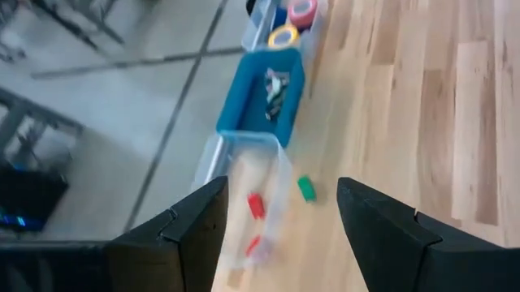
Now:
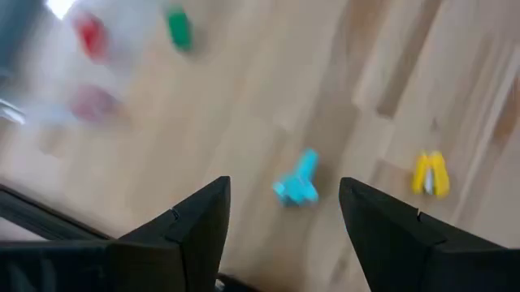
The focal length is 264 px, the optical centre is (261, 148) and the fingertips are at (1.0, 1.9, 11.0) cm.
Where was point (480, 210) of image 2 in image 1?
out of view
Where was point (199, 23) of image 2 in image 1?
[318, 179]
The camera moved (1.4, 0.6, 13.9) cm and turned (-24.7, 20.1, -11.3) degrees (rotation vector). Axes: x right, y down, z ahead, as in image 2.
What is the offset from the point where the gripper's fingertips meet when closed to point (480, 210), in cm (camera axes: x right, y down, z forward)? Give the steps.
Match in image 1: out of view, so can't triangulate
Estimated depth ≈ 24.4 cm
Right of the camera ≈ 20.5 cm
Down from the camera ≈ 5.8 cm
Offset = (right, down, depth) - fingertips = (20.5, 5.8, 24.4) - (1.0, 1.9, 11.0) = (19.5, 3.9, 13.4) cm
Between the fingers? no
